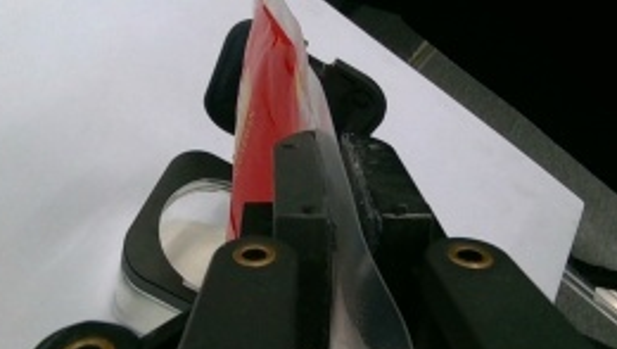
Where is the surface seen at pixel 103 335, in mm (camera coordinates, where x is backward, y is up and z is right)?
(-62, -20, -25)

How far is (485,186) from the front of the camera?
1.438 ft

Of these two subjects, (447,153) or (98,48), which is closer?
(98,48)

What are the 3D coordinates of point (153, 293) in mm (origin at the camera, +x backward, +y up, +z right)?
(-220, -52, -68)

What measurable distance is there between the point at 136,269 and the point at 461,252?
6.63 inches

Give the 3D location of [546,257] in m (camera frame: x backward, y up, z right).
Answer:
(-0.425, -0.067, 0.191)

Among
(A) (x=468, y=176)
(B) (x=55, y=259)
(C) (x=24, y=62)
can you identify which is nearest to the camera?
(B) (x=55, y=259)

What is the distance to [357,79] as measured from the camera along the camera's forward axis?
0.664ft

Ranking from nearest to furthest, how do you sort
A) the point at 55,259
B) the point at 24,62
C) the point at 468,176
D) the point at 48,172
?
the point at 55,259, the point at 48,172, the point at 24,62, the point at 468,176

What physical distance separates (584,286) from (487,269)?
149.0 centimetres

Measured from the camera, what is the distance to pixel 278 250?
77 millimetres

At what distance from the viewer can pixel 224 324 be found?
0.062 m

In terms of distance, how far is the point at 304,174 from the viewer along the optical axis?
0.095 metres

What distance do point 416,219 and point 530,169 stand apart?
0.425m

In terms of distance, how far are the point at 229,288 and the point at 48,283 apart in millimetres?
244

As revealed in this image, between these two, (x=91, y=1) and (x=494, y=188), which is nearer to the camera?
(x=91, y=1)

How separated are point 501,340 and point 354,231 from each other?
3.4 cm

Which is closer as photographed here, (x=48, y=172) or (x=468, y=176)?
(x=48, y=172)

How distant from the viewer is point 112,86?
347 millimetres

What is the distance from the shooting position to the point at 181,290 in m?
0.216

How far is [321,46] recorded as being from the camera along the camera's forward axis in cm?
44.8

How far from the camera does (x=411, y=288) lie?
0.276 feet
